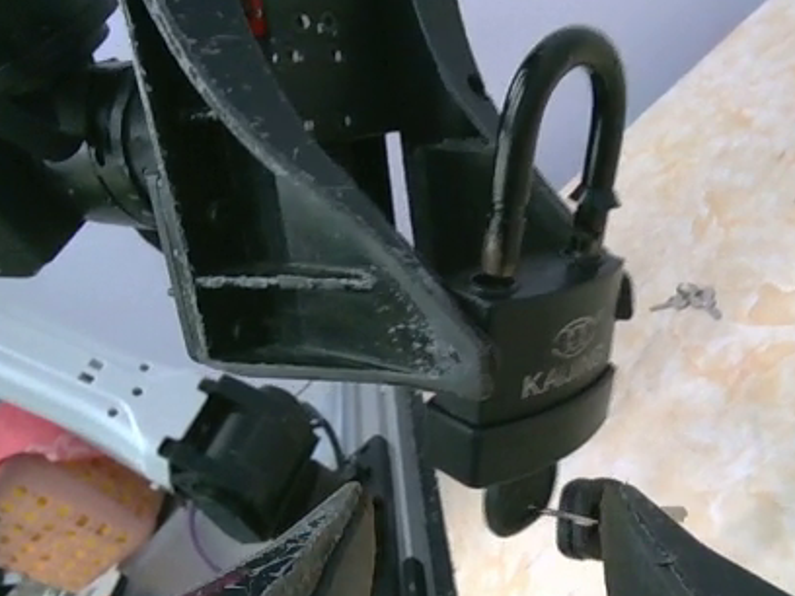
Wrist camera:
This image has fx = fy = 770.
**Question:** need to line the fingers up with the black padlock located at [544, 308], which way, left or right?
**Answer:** right

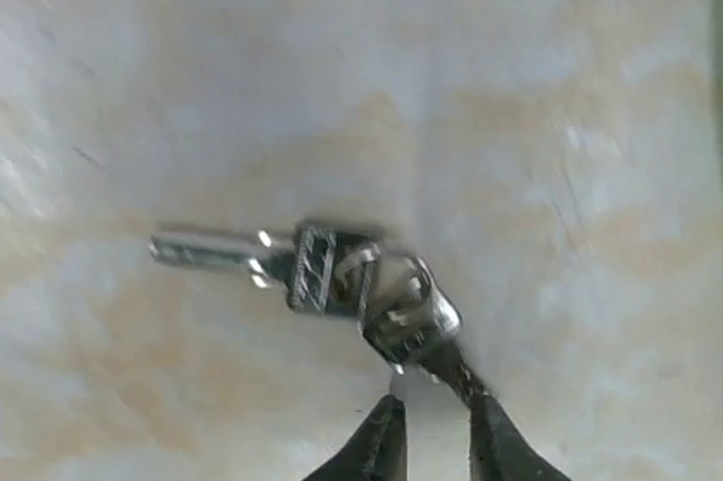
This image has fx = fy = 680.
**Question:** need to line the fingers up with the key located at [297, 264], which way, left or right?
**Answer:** left

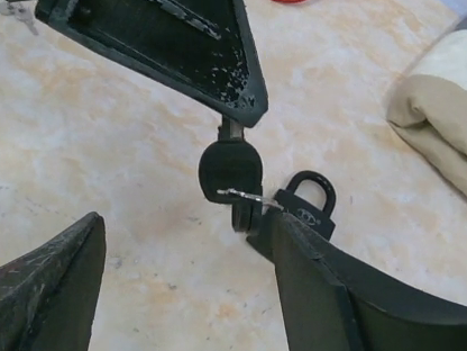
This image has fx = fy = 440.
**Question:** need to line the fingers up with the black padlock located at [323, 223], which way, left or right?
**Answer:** right

